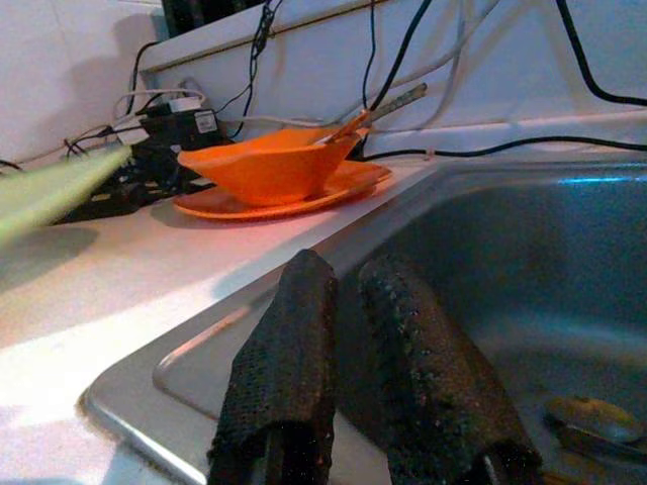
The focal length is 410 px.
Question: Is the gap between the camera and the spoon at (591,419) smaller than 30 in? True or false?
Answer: true

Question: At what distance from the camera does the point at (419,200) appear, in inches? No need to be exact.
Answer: 15 in

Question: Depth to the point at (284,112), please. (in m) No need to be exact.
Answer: 0.65 m

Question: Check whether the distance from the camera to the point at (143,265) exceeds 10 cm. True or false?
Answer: true

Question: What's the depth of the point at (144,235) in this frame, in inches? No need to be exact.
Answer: 16 in

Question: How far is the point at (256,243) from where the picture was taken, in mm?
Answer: 321 mm

